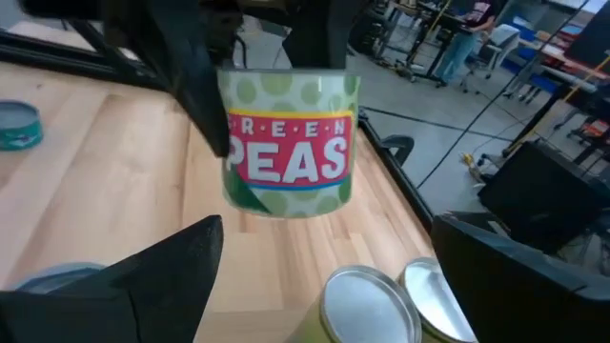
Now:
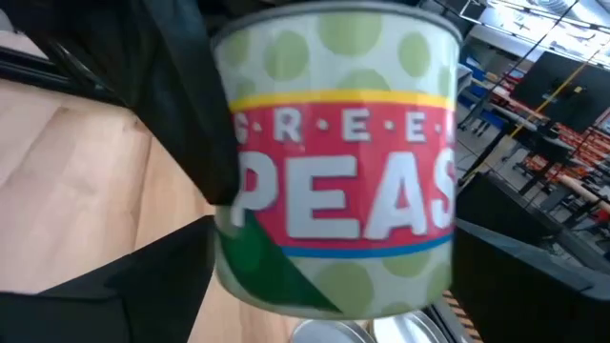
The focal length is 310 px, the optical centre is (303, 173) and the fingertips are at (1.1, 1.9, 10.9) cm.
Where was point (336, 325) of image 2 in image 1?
[368, 277]
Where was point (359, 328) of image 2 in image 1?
[390, 280]
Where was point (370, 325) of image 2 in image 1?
[401, 279]
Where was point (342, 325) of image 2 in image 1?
[373, 277]
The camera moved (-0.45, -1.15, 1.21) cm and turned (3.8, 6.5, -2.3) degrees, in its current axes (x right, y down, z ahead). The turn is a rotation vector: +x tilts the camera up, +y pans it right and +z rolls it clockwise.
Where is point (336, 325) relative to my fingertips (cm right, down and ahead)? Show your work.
Same point in image 1: (368, 277)
Lens distortion: small
With the camera's turn undone = (368, 277) rotated by (-3.8, -6.5, 2.3) degrees = (328, 300)
Disparity in y = 300 − 325 = -25 px
Pixels from centre = 300 − 173 = 127 px
Depth = (focal length × move down − pixels from centre × move ahead) / disparity = (310 × (-1.15) − 127 × 1.21) / (-25) = (-356.5 − 153.67) / (-25) = -510.17 / (-25) = 20.4 cm
Right of the camera = (x − centre x) × depth / focal length = (336 − 303) × 20.4 / 310 = 2.2 cm
Down from the camera = (y − centre y) × depth / focal length = (325 − 173) × 20.4 / 310 = 10.0 cm
Offset = (right, down, depth) − fingertips = (2.2, 10.0, 20.4) − (1.1, 1.9, 10.9) = (1.1, 8.1, 9.5) cm
Between the fingers? no
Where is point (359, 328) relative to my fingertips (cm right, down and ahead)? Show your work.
Same point in image 1: (390, 280)
Lens distortion: small
With the camera's turn undone = (390, 280) rotated by (-3.8, -6.5, 2.3) degrees = (350, 303)
Disparity in y = 303 − 328 = -25 px
Pixels from centre = 303 − 173 = 130 px
Depth = (focal length × move down − pixels from centre × move ahead) / disparity = (310 × (-1.15) − 130 × 1.21) / (-25) = (-356.5 − 157.3) / (-25) = -513.8 / (-25) = 20.6 cm
Right of the camera = (x − centre x) × depth / focal length = (359 − 303) × 20.6 / 310 = 3.7 cm
Down from the camera = (y − centre y) × depth / focal length = (328 − 173) × 20.6 / 310 = 10.3 cm
Offset = (right, down, depth) − fingertips = (3.7, 10.3, 20.6) − (1.1, 1.9, 10.9) = (2.6, 8.4, 9.7) cm
Between the fingers? no
